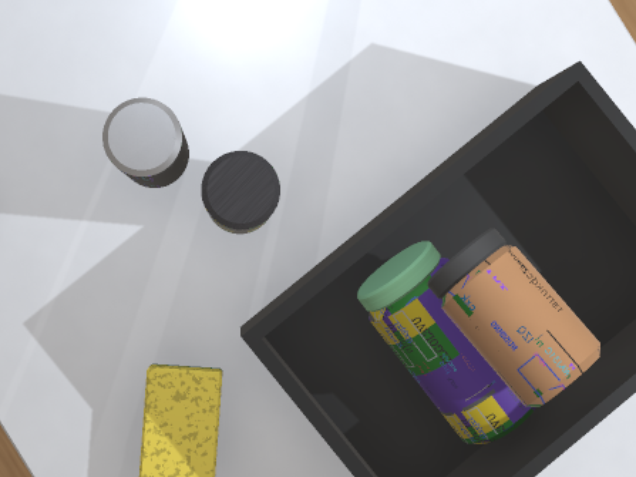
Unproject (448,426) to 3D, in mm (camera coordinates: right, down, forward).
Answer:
(101, 145, 946)

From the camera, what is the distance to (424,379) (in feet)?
2.88

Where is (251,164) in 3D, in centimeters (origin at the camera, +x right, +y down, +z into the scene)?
(-4.5, -4.9, 80.8)

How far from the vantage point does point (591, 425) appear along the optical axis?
0.83 meters

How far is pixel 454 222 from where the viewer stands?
0.95 m

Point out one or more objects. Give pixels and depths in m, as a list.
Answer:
- jar [514, 319]: 0.797 m
- can [241, 191]: 0.807 m

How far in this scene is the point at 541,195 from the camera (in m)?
0.95

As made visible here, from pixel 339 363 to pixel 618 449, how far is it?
229 millimetres

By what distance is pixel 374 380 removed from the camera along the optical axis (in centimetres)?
94.2

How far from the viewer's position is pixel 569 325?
802 millimetres

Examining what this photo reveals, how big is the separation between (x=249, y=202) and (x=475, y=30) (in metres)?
0.27

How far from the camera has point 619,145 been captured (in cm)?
85.9

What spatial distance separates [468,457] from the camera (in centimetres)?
94.5

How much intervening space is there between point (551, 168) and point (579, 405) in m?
0.20
